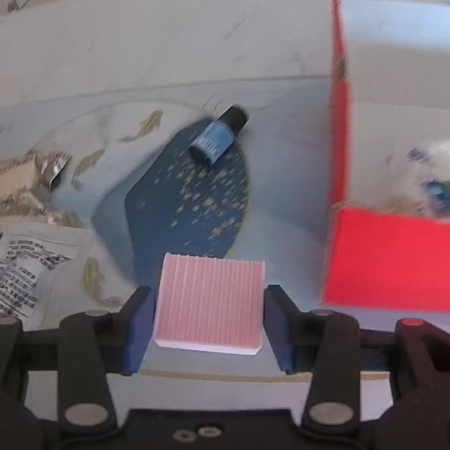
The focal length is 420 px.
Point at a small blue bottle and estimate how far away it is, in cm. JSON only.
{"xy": [220, 133], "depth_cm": 34.3}
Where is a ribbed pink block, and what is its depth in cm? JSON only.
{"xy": [208, 299], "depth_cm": 14.9}
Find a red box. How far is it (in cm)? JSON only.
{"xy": [419, 73], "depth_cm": 32.5}
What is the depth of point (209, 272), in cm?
15.4
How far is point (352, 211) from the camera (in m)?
0.174
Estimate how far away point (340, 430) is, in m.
0.052
